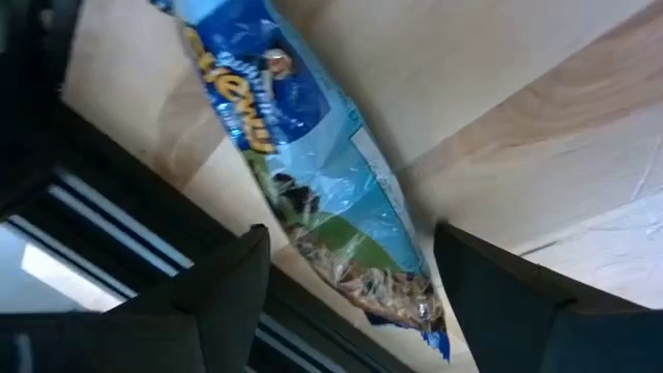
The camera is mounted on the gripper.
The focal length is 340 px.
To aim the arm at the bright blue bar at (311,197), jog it 1 inch left and 1 inch up.
